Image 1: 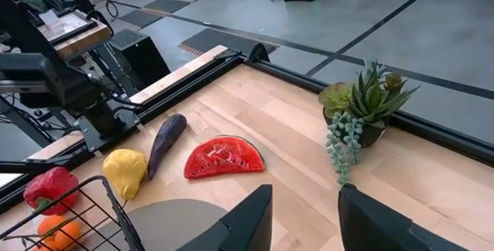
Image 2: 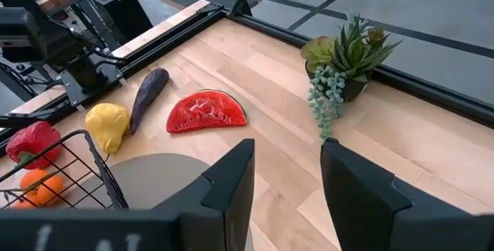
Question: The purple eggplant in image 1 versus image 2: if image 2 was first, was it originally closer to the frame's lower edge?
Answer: no

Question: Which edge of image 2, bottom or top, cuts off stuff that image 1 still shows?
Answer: top

